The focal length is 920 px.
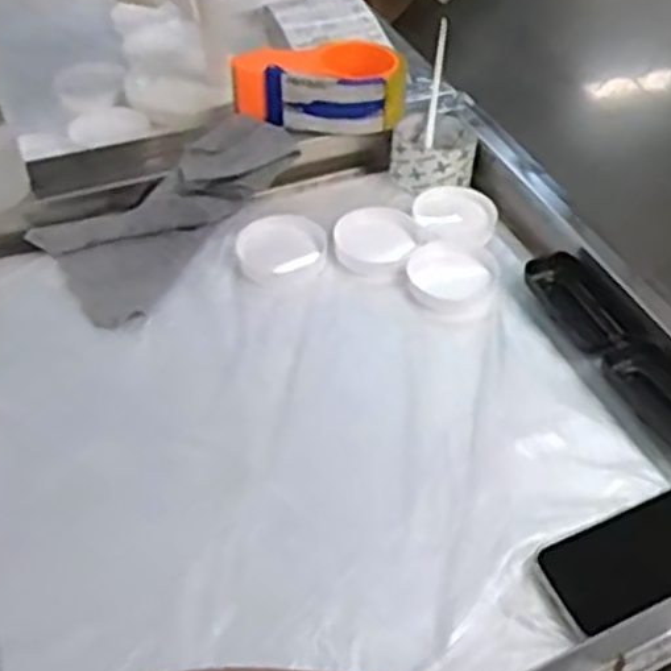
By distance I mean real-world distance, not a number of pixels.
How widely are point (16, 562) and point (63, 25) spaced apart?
0.748 meters

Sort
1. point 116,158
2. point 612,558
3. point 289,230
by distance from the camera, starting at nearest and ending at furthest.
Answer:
point 612,558
point 289,230
point 116,158

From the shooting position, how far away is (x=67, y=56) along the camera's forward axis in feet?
3.835

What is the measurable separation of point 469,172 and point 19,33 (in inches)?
22.64

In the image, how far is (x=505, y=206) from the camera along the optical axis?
867mm

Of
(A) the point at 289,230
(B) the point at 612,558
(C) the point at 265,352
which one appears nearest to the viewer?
(B) the point at 612,558

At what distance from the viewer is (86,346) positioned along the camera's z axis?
756mm

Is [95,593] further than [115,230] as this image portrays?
No

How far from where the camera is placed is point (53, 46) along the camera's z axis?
114.5cm

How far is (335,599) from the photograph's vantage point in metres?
0.583

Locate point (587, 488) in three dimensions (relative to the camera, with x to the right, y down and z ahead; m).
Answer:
(0.176, 0.107, 0.630)

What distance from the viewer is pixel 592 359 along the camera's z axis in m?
0.713

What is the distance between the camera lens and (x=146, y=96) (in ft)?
3.343

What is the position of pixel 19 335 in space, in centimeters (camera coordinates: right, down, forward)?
(-24.4, -0.2, 75.9)

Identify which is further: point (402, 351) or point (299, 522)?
point (402, 351)

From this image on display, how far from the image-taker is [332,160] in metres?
0.925

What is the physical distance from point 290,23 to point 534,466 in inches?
24.53

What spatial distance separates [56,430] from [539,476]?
348mm

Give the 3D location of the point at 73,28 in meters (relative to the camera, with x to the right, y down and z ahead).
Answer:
(-0.319, -0.380, 1.159)

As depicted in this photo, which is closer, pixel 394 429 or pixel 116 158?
pixel 394 429

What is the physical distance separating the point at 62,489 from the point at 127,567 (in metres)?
0.081

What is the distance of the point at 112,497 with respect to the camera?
65.7 centimetres

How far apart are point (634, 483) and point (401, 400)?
0.598 feet
